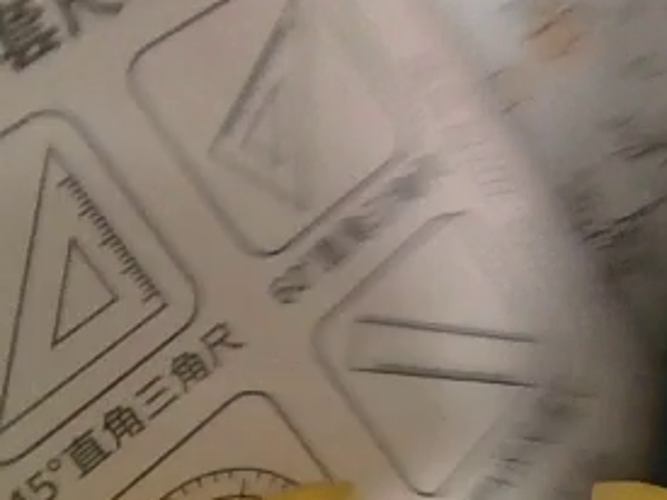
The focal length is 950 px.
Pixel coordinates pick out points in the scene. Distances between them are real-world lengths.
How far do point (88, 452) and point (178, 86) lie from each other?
0.04 meters

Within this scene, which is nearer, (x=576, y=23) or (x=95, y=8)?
(x=95, y=8)

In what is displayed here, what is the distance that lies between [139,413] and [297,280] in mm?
22

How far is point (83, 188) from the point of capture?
0.316ft

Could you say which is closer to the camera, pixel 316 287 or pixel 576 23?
pixel 316 287

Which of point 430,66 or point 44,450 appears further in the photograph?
point 430,66

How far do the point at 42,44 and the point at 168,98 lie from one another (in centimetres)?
1.3

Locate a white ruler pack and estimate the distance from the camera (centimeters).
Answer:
(44, 154), 9.5 centimeters

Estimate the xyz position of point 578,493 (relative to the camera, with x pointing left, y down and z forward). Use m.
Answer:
(-0.033, 0.032, 0.125)

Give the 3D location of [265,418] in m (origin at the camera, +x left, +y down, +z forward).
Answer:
(0.007, 0.018, 0.104)

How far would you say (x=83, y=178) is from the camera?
96mm

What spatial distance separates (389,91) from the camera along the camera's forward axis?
11.3 cm

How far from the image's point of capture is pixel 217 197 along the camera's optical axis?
103 mm

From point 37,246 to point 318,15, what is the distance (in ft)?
0.14

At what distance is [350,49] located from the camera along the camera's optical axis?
0.11 meters

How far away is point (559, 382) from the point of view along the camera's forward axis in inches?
4.86

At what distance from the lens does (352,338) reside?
0.359 feet

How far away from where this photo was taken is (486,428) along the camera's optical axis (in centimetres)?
11.7
